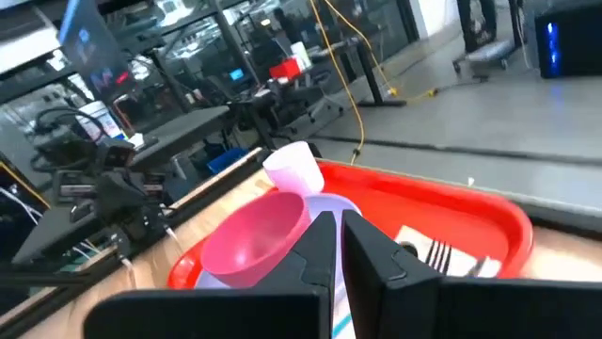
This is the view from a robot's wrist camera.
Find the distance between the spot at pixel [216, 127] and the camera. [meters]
1.14
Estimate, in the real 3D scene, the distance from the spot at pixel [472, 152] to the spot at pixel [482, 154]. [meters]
0.08
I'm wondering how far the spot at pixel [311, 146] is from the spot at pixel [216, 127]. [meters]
0.53
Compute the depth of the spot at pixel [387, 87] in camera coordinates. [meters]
3.94
